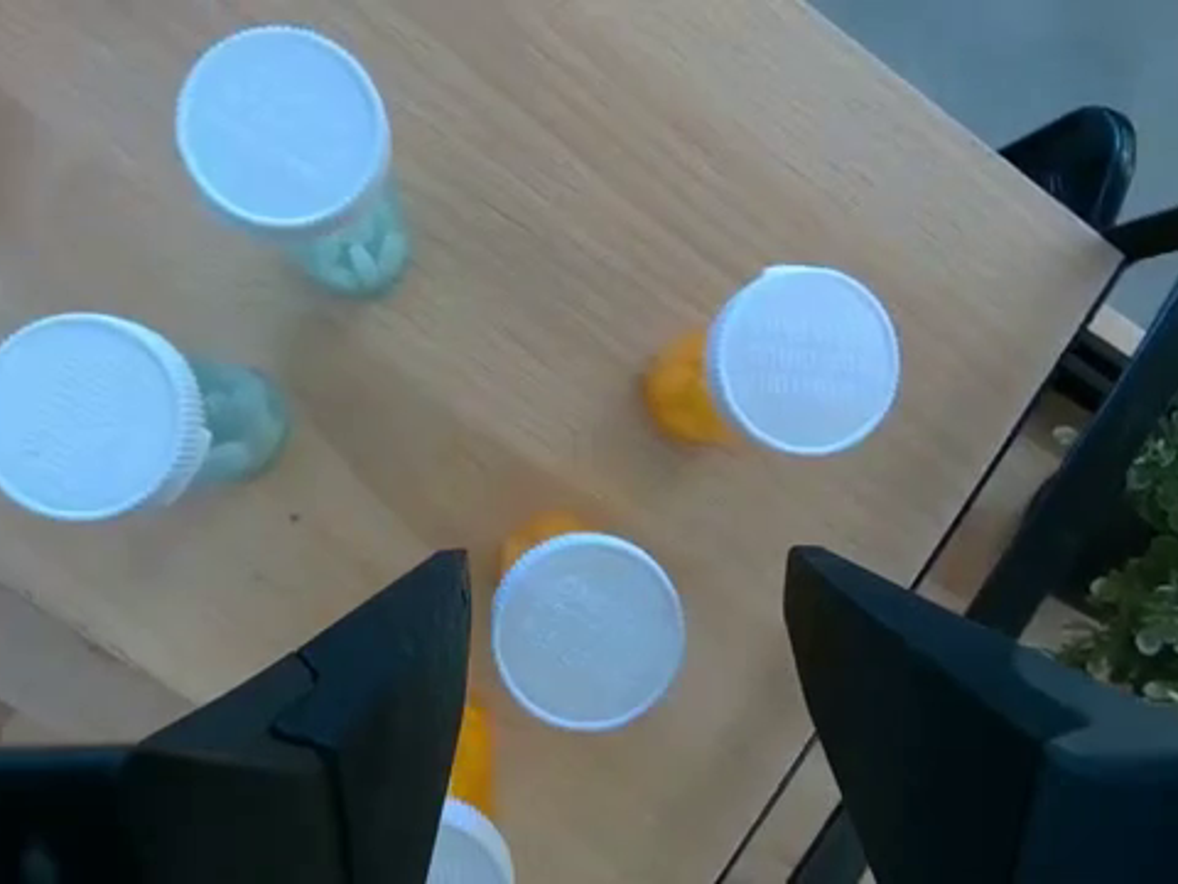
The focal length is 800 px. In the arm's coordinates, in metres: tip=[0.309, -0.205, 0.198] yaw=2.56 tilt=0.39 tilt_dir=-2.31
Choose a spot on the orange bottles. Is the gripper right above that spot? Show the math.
Orange bottles: pixel (590, 632)
Going straight down, the gripper lands at: (641, 579)
Gap right in the picture ≈ -0.007 m
Gap up in the picture ≈ -0.007 m
Picture right, in the arm's axes = (cos(yaw), sin(yaw)) = (cos(2.56), sin(2.56)) = (-0.836, 0.549)
Picture up, in the arm's axes = (-sin(yaw), cos(yaw)) = (-0.549, -0.836)
Move = gap right × picture right + gap up × picture up = -0.007 × (-0.836, 0.549) + (-0.007) × (-0.549, -0.836) = (0.010, 0.002) m
Target = tip + move = (0.309, -0.205) + (0.010, 0.002) = (0.319, -0.203) m
Distance to move = √(0.010² + 0.002²) = 0.010 m
Lined up (within 0.02 m)? 0.010 < 0.02, so yes
